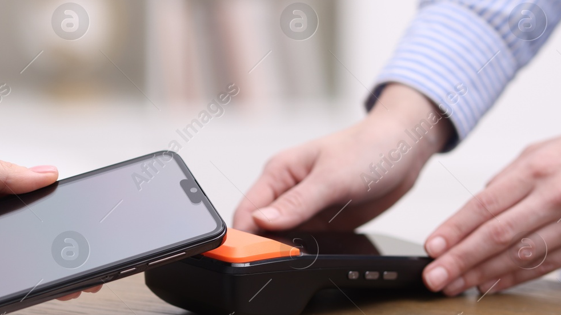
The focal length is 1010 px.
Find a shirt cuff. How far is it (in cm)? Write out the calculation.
Location: (451, 65)
Endpoints: (405, 34), (499, 96)
Size in pixels = √((499 - 405)² + (96 - 34)²) = 113 px
True size ≈ 7.5 cm
Distance from the camera = focal length · true size / size in pixels = 1010 · 7.5 / 113 = 67.0 cm
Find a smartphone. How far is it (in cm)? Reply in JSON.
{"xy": [63, 236], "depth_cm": 49.7}
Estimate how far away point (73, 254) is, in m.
0.48
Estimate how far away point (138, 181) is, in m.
0.53
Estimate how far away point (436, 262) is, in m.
0.56
